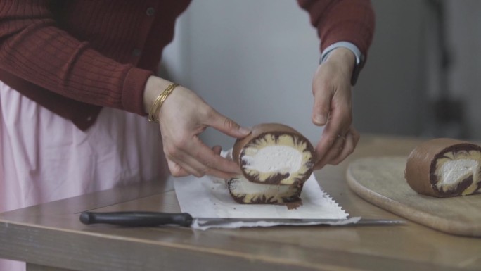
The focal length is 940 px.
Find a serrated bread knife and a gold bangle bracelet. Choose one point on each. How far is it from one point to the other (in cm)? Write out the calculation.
Serrated bread knife: pixel (212, 222), depth ≈ 107.6 cm
Gold bangle bracelet: pixel (159, 103), depth ≈ 113.6 cm
Difference in the image plane ≈ 15.3 cm
Depth difference = 113.6 - 107.6 = 6.0 cm
Total distance = √(difference in the image plane² + depth difference²) = √(15.3² + 6.0²) = 16.4 cm
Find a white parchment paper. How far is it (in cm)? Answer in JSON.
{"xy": [226, 207], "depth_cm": 117.3}
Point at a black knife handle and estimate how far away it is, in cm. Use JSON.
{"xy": [137, 218], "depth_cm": 105.7}
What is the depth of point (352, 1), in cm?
139.9
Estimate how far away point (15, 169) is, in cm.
133.9
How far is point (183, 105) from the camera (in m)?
1.116
